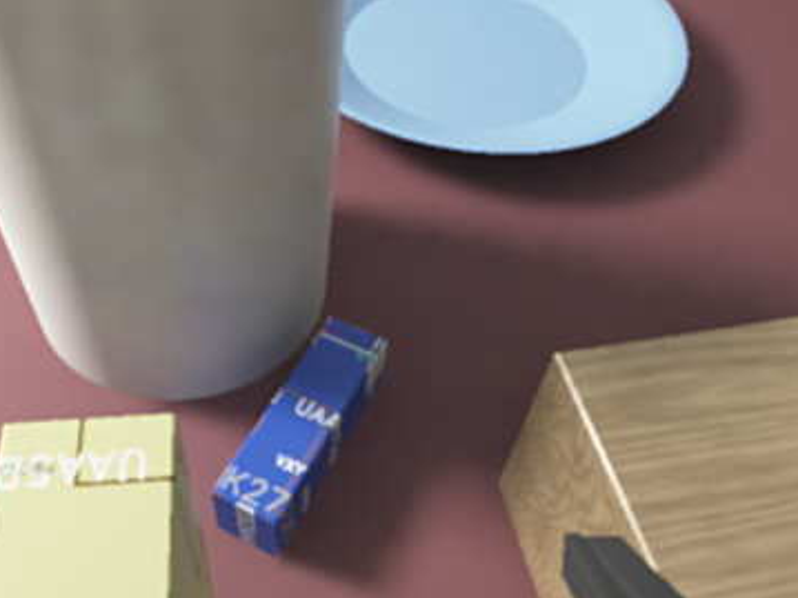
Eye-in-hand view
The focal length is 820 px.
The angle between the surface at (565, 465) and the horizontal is 90 deg.
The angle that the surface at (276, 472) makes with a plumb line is 90 deg.
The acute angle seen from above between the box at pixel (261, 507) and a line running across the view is 65 deg.
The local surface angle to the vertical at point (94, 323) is 1 deg.
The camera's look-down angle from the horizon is 50 deg.
